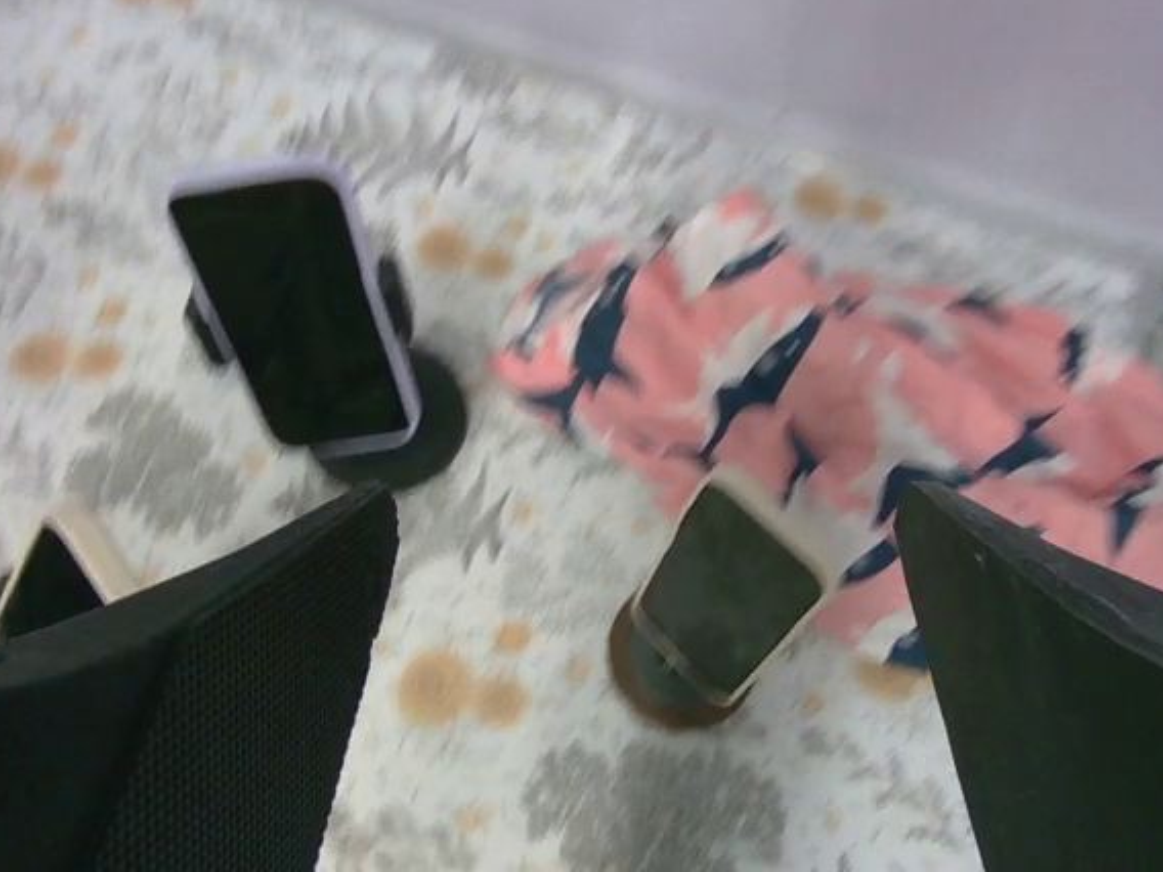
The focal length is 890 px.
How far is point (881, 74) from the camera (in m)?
0.646
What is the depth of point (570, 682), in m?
0.541
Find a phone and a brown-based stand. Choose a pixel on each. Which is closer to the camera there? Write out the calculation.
Phone: at (265, 215), depth ≈ 35.8 cm
Brown-based stand: at (668, 703), depth ≈ 53.2 cm
Depths: 35.8 < 53.2
Closer: phone
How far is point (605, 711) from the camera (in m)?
0.536
